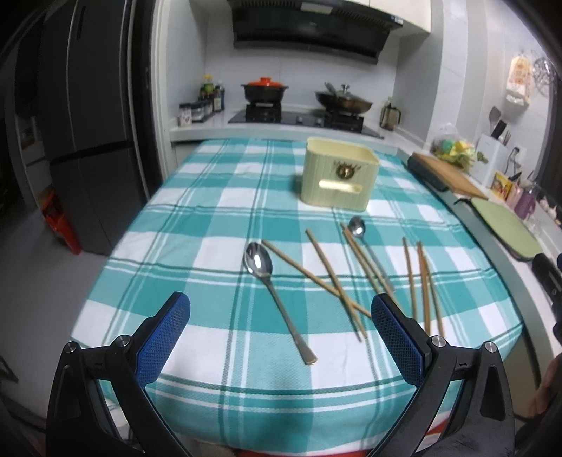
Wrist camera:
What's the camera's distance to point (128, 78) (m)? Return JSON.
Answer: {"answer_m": 0.541}
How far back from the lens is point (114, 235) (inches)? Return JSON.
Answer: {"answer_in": 41.9}
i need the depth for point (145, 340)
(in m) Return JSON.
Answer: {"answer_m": 0.064}
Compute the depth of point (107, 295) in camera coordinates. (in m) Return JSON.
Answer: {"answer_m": 0.250}
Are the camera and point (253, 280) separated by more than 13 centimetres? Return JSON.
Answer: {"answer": true}
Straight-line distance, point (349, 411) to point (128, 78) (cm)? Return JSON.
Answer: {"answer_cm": 112.8}
